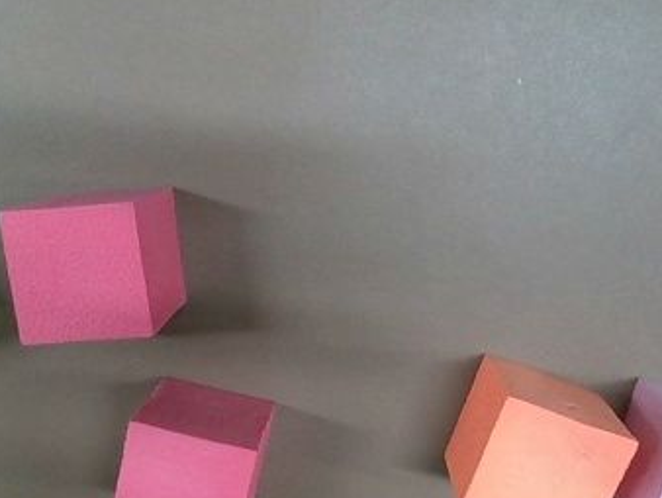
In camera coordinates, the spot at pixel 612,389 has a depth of 38 cm.
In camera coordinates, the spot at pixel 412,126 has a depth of 36 cm.
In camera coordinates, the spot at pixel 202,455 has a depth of 33 cm.
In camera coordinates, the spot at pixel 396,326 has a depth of 38 cm.
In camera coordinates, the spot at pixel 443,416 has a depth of 39 cm.
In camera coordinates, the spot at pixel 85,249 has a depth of 32 cm.
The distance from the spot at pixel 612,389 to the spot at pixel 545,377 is 4 cm.
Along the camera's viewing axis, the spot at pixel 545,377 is 37 cm out.
